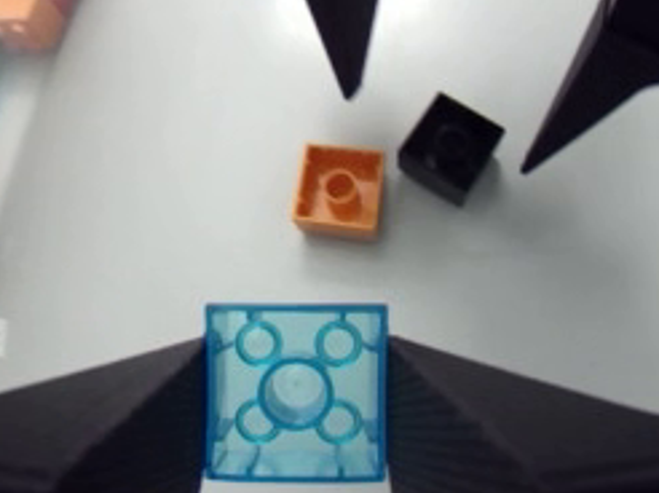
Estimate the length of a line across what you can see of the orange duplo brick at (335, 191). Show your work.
Actual size ≈ 3.3 cm
Edge pixels: (298, 188), (380, 195)
Size in the image = √((380 - 298)² + (195 - 188)²) = 82 px
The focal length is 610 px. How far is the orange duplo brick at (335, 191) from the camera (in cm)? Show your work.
Distance = focal length · actual size / size in the image = 610 · 3.3 / 82 = 24.5 cm
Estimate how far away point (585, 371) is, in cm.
21.2
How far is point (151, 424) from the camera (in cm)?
6.7
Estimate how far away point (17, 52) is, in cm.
26.7
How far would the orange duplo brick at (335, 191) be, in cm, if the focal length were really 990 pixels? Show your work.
Distance = focal length · actual size / size in the image = 990 · 3.3 / 82 = 39.8 cm
